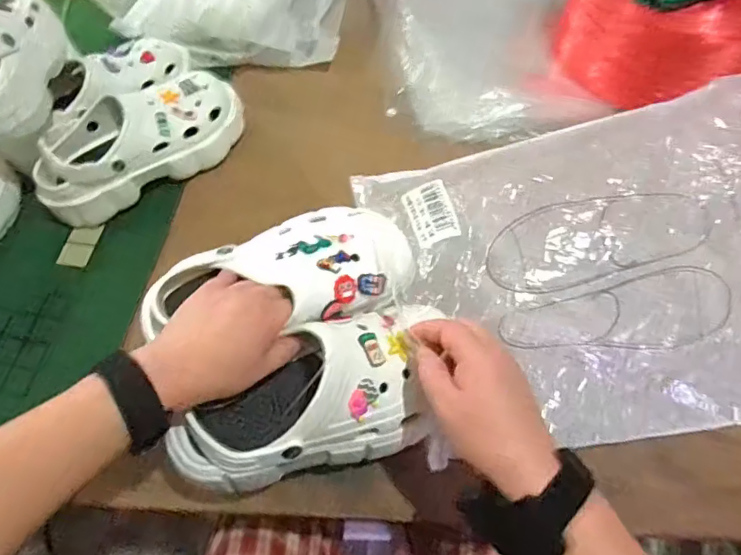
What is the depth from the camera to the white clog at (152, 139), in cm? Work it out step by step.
Opposite edges: (36, 195), (236, 94)
Actual size across the view ≈ 28.0 cm
Size in the image = √((236 - 36)² + (195 - 94)²) = 224 px
Focal length ≈ 530 px
Distance = focal length × actual size / size in the image = 530 × 28.0 / 224 = 66.2 cm
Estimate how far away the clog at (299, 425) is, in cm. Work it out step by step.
Opposite edges: (171, 461), (442, 314)
Actual size across the view ≈ 24.5 cm
Size in the image = √((442 - 171)² + (461 - 314)²) = 308 px
Distance = focal length × actual size / size in the image = 530 × 24.5 / 308 = 42.2 cm
